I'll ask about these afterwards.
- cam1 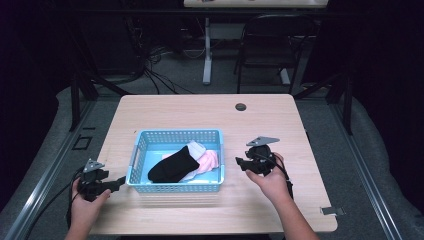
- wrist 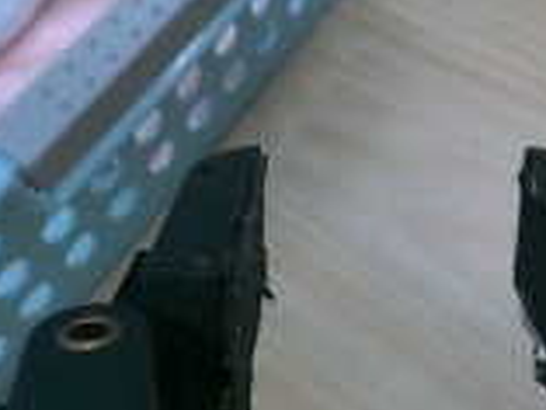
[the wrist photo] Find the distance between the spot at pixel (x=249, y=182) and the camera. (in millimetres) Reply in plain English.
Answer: 93 mm.
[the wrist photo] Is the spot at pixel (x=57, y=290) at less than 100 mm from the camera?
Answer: No.
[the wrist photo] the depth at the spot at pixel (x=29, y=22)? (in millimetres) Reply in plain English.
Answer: It's about 230 mm away.
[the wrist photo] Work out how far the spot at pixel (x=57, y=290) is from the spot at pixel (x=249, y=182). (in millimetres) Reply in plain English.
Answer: It comes to 106 mm.
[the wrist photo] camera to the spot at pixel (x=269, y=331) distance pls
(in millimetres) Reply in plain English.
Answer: Estimated at 194 mm.
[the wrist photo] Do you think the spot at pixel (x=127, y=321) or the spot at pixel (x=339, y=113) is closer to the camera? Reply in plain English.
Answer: The spot at pixel (x=127, y=321) is the nearer one.
